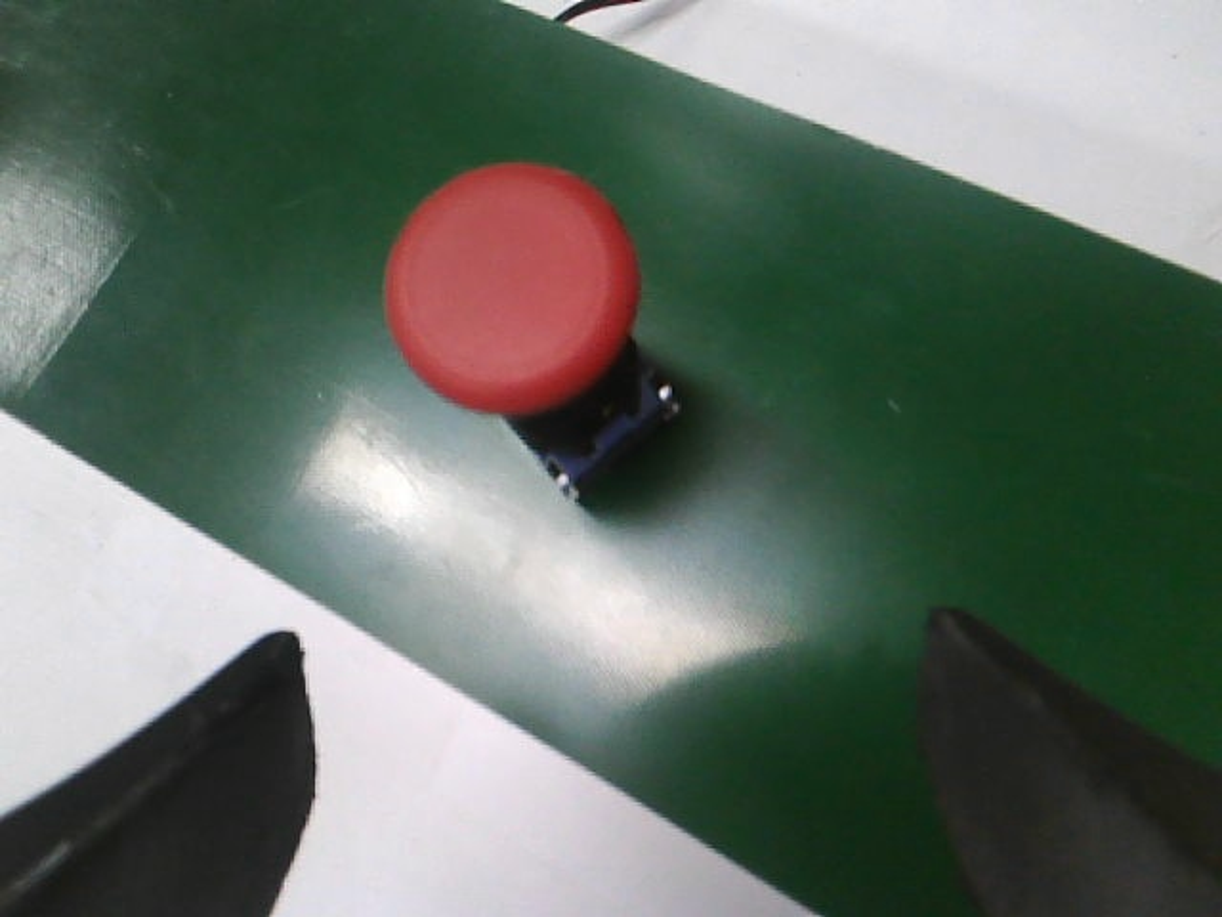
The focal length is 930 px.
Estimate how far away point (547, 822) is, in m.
0.257
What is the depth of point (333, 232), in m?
0.229
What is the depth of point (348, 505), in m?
0.212
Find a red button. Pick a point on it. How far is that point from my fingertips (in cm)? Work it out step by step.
Where the fingertips would meet: pixel (623, 692), depth ≈ 11.7 cm
Red button: pixel (510, 272), depth ≈ 13.2 cm
Ahead = object depth − fingertip depth = 13.2 − 11.7 = 1.5 cm
Right of the fingertips ≈ -1.6 cm
Down from the fingertips ≈ -5.5 cm
Straight-line distance = √(ahead² + right² + down²) = √(1.5² + (-1.6)² + (-5.5)²) = 5.9 cm
